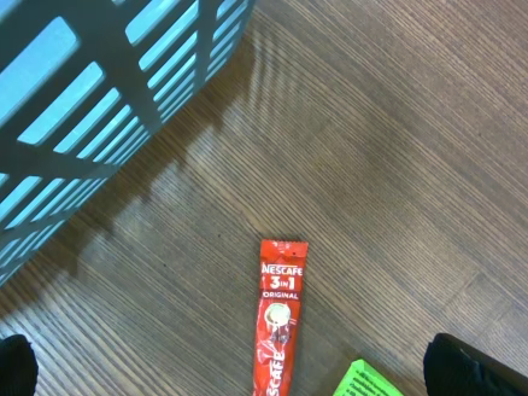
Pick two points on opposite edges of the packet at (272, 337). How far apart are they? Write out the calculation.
True size ≈ 2.9 cm
Opposite edges: (256, 336), (296, 340)
Size in the image = sqrt((296 - 256)^2 + (340 - 336)^2) = 40 px
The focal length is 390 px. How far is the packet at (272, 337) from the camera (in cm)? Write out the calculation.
Depth = focal length * true size / size in the image = 390 * 2.9 / 40 = 28.3 cm
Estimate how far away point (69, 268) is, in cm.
28.6
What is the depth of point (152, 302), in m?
0.289
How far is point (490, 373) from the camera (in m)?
0.073
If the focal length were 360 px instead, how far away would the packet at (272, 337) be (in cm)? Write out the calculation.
Depth = focal length * true size / size in the image = 360 * 2.9 / 40 = 26.1 cm
